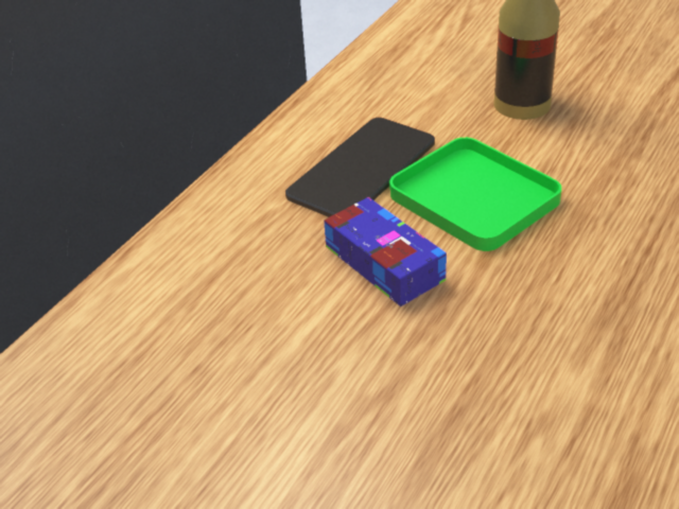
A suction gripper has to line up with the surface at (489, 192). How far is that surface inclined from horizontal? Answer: About 0 degrees
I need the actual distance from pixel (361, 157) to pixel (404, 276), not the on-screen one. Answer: About 203 mm
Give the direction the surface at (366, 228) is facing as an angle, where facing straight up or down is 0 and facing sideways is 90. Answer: About 0 degrees
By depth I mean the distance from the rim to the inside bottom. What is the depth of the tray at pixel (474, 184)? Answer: About 13 mm
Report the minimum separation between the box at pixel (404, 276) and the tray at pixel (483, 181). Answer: About 39 mm
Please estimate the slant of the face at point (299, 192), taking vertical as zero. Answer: About 88 degrees
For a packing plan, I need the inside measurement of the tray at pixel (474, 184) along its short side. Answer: About 106 mm
